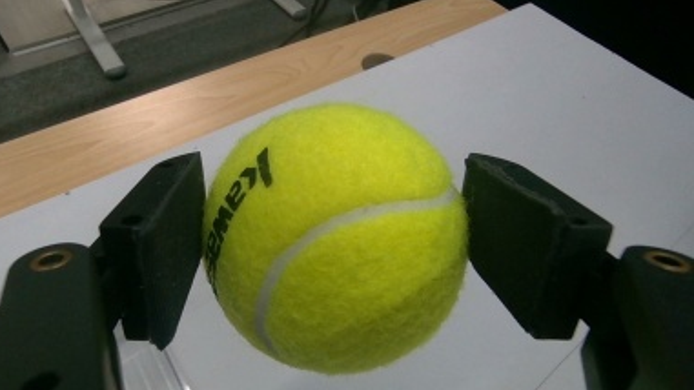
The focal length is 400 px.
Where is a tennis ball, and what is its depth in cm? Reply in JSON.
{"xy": [336, 215], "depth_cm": 6.7}
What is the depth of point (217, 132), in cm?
34.9
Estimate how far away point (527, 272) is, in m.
0.082
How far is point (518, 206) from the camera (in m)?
0.085
